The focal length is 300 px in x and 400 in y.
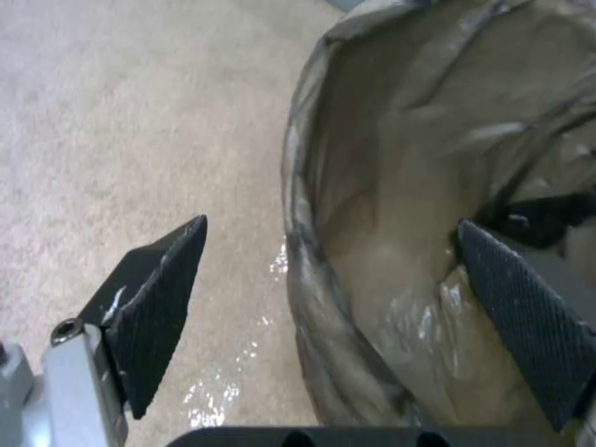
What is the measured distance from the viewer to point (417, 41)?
203 mm

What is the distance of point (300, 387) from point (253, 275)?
4.45 inches

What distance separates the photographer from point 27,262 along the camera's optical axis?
1.222 feet

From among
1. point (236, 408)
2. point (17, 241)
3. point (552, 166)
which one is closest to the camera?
point (552, 166)

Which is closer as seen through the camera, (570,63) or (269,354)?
(570,63)

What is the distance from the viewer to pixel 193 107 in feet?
1.568

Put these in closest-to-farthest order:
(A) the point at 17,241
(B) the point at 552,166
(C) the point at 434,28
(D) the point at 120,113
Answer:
(C) the point at 434,28, (B) the point at 552,166, (A) the point at 17,241, (D) the point at 120,113

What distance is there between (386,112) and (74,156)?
1.428ft

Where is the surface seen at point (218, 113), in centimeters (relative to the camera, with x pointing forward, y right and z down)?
(47.6, -12.5, -13.5)

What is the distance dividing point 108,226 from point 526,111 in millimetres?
456

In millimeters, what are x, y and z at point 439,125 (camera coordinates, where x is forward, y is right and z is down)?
(253, 117, -65)

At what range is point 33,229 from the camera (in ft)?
1.276

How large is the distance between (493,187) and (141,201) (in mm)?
408

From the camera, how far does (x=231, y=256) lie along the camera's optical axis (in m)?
0.388

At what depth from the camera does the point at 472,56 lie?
0.215m

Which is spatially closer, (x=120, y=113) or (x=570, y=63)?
(x=570, y=63)

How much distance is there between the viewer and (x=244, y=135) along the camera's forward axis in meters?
0.464

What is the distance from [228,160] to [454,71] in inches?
12.19

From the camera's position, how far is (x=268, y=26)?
21.97 inches

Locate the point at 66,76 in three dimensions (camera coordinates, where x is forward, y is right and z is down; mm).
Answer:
(490, -376, -188)

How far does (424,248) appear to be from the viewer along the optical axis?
310 mm

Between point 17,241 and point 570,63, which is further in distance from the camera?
point 17,241

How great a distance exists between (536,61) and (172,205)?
1.298 ft
